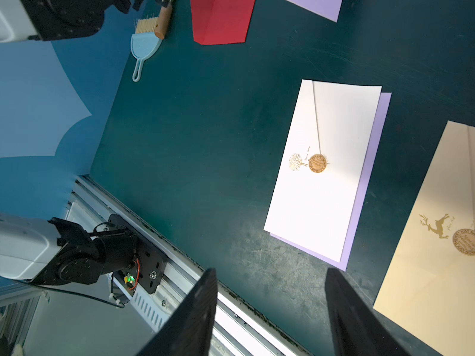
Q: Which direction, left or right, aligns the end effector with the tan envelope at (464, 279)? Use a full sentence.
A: The lateral correction needed for the tan envelope at (464, 279) is to the right.
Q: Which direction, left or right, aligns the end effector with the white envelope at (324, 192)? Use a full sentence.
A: The lateral correction needed for the white envelope at (324, 192) is to the right.
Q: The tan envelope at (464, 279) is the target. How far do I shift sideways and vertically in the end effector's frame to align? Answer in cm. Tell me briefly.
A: Move the gripper 20.4 centimetres right and 10.4 centimetres down.
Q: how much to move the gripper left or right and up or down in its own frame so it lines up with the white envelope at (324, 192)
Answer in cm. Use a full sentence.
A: It's 7.8 centimetres right and 6.6 centimetres down in the gripper's frame.
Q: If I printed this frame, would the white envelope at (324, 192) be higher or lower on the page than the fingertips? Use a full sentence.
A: In the frame, the white envelope at (324, 192) appears higher than the fingertips.
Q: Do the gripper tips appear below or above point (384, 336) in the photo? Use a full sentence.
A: In the photo, the gripper tips are above point (384, 336).
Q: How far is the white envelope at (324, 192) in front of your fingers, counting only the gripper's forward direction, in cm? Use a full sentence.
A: The fingertips would draw level with the white envelope at (324, 192) after a forward move of 17.5 centimetres.
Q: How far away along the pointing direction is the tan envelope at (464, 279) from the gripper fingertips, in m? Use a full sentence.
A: Along the tool axis, the tan envelope at (464, 279) sits beyond the tool tip by 0.078 metres.
